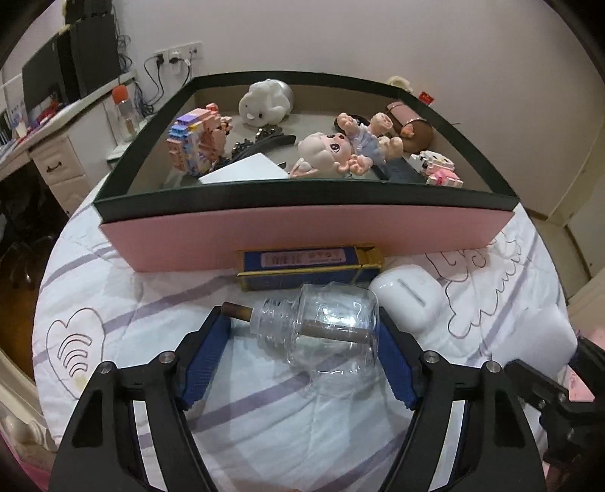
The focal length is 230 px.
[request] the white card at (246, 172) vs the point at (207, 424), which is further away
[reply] The white card at (246, 172).
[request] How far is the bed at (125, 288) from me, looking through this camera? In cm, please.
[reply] 11.4 centimeters.
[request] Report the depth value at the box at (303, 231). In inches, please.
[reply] 4.5 inches.
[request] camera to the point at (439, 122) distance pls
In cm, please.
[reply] 19.4 centimeters.
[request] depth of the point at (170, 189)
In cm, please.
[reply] 8.5 centimeters.
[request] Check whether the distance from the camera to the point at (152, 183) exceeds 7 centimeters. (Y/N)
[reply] Y.
